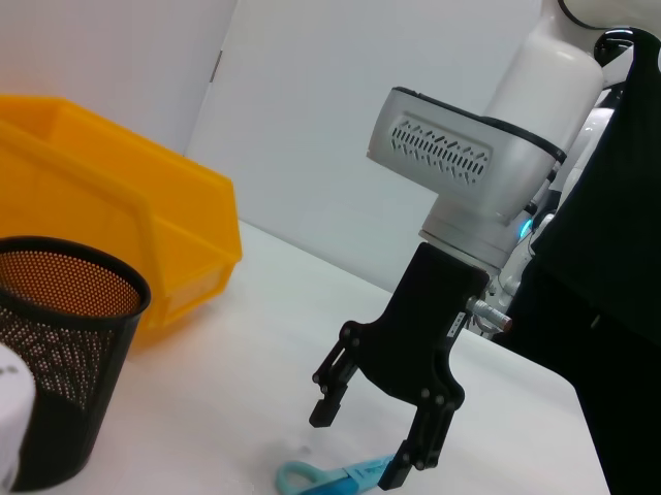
Q: Which one is farther, camera-wise: pixel 372,474 or pixel 469,199? Tell me briefly.
A: Of the two, pixel 372,474 and pixel 469,199, the farther is pixel 372,474.
Q: How far does the camera sit from pixel 209,437? Tell me briefly.
A: The z-distance from the camera to pixel 209,437 is 41.0 centimetres.
Q: Compared to pixel 575,419, how much farther from the lens is pixel 344,256? Tell me briefly.
A: Depth-wise, pixel 344,256 exceeds pixel 575,419 by 17.1 centimetres.
Q: Pixel 295,261 is it farther from camera than pixel 146,243?
A: yes
Q: dist pixel 575,419 to pixel 469,199? Tell me briefly.
A: The distance separating pixel 575,419 and pixel 469,199 is roughly 46.7 centimetres.
